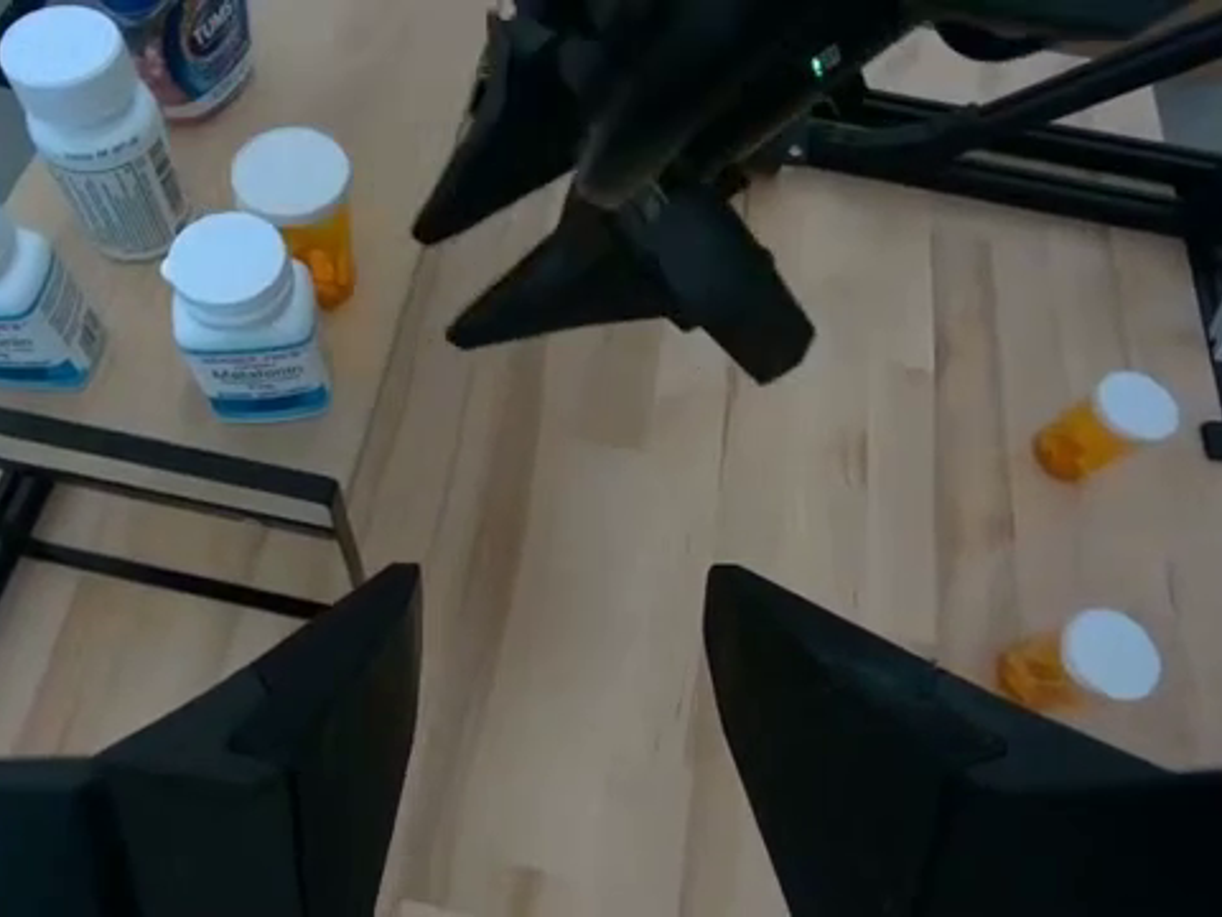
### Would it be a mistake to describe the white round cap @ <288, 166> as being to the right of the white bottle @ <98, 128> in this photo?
no

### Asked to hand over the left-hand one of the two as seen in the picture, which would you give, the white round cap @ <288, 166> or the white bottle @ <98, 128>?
the white bottle

